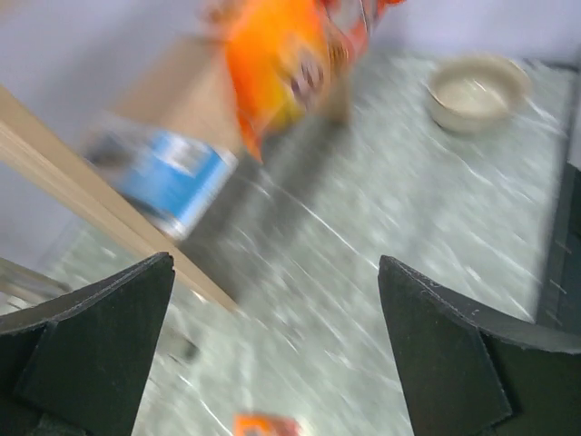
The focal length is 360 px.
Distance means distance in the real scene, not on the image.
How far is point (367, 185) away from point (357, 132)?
117mm

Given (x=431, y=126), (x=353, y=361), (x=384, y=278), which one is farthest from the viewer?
(x=431, y=126)

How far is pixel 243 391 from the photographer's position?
452 millimetres

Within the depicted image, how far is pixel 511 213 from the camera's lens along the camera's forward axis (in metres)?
0.501

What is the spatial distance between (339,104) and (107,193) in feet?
1.502

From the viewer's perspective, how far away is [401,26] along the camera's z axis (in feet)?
2.356

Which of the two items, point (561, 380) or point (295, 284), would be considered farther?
point (295, 284)

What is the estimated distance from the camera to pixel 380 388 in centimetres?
42.4

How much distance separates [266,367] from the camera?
461 mm

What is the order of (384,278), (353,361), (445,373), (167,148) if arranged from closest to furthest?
(445,373) → (384,278) → (167,148) → (353,361)

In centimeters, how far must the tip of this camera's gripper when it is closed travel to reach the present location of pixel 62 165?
16.1

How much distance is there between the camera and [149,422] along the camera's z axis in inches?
17.90

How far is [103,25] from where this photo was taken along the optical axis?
607mm

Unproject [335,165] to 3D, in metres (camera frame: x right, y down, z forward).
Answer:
(0.078, -0.092, 0.601)

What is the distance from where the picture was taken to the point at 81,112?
62.3cm

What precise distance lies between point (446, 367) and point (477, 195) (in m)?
0.507

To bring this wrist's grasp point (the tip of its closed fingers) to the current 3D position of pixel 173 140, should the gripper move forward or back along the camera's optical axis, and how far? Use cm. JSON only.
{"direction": "forward", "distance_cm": 21.2}

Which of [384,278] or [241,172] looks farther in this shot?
[241,172]

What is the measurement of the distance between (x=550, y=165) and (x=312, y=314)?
1.373ft

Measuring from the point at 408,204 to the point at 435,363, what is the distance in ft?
1.553

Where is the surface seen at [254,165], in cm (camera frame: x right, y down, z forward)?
(-6.2, -9.7, 63.5)

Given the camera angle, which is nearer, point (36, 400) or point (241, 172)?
point (36, 400)

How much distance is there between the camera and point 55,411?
0.075m

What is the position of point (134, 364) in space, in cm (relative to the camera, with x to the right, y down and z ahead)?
(-5.0, 4.6, 11.3)

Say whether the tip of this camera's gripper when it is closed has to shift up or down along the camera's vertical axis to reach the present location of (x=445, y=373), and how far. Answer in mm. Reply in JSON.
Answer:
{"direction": "down", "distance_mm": 19}

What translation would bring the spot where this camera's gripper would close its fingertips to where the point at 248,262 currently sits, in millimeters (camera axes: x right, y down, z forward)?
(-56, 47, 392)

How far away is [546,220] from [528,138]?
0.487 feet
